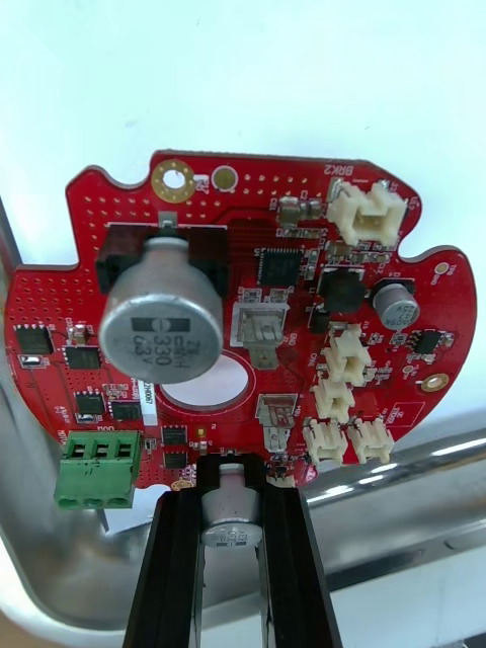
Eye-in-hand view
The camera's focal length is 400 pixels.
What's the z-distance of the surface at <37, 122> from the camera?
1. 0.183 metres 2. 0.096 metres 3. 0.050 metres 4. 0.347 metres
2.
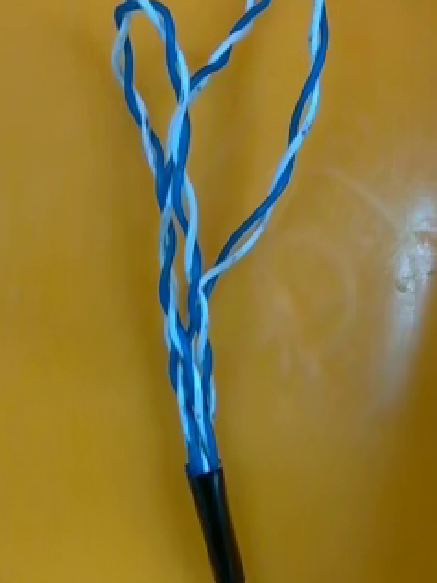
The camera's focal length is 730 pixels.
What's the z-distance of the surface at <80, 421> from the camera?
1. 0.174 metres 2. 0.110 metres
2.
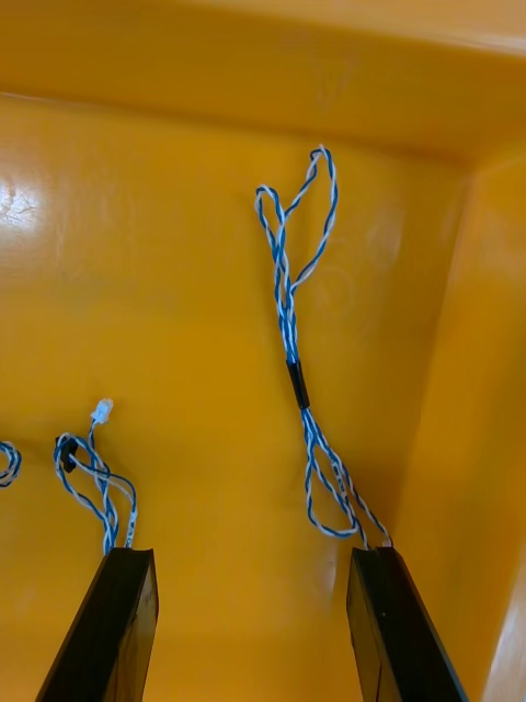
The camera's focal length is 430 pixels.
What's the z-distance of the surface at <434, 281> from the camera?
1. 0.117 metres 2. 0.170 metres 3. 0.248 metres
2.
